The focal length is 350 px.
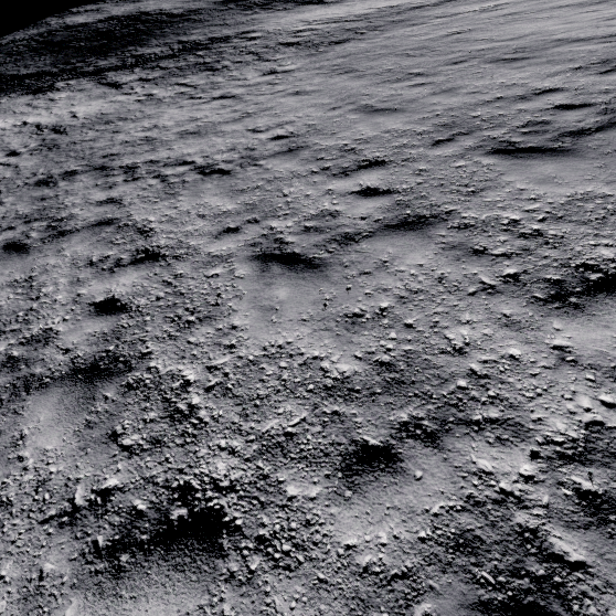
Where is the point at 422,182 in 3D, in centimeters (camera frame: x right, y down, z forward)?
(175, -191, 533)

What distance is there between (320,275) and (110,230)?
15.0ft

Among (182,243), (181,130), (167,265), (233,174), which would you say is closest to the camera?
(167,265)

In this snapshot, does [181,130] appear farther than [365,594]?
Yes

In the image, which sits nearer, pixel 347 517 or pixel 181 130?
pixel 347 517

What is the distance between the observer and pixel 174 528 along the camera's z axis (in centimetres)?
254

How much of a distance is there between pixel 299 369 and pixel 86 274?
13.7 feet

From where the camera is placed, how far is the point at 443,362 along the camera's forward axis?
9.87ft

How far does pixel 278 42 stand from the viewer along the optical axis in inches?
788

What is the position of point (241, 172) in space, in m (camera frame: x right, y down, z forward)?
(-1.38, -2.80, 7.25)

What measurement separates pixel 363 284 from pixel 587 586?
2.83 m

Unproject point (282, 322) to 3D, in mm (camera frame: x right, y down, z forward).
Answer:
(-275, 157, 3791)

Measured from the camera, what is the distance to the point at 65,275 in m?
5.64

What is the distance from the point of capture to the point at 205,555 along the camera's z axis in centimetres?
237

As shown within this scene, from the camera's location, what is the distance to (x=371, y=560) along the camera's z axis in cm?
215

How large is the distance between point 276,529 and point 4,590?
1934 mm

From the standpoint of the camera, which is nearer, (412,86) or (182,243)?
(182,243)

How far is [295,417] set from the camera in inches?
116

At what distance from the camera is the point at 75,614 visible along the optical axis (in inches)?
90.5

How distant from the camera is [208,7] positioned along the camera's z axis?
3392 centimetres

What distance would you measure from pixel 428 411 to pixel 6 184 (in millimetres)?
13590

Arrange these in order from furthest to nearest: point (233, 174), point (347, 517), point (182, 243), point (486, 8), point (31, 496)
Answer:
point (486, 8), point (233, 174), point (182, 243), point (31, 496), point (347, 517)

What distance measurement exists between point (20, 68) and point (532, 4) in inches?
1378
